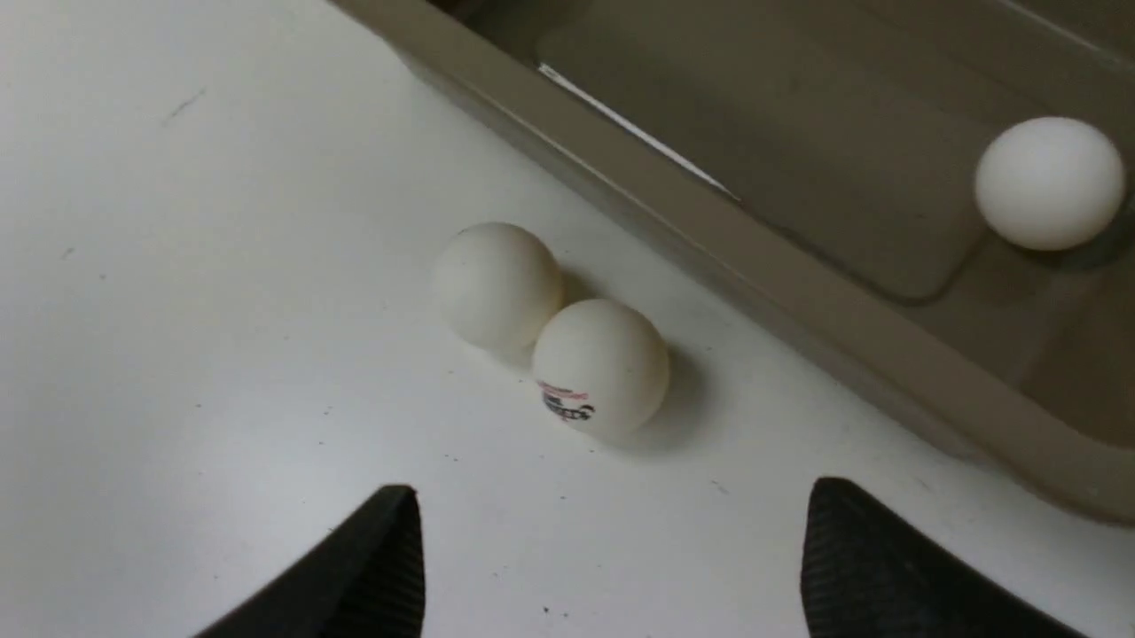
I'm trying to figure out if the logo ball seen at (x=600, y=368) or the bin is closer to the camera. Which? The bin
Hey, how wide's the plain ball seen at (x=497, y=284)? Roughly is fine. ~4 centimetres
